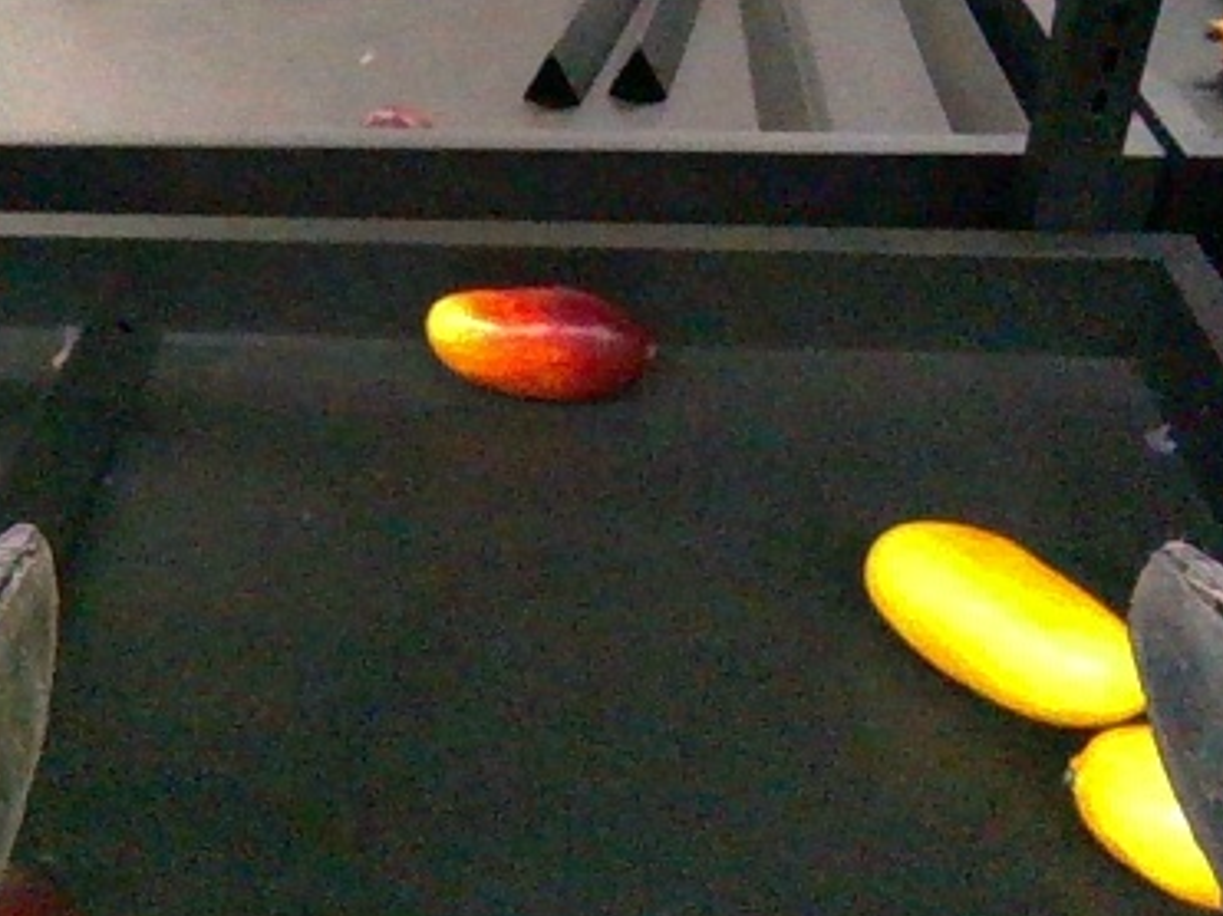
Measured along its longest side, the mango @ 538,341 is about 132 mm.
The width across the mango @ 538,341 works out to 64 mm.
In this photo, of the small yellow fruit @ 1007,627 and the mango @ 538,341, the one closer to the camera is the small yellow fruit.
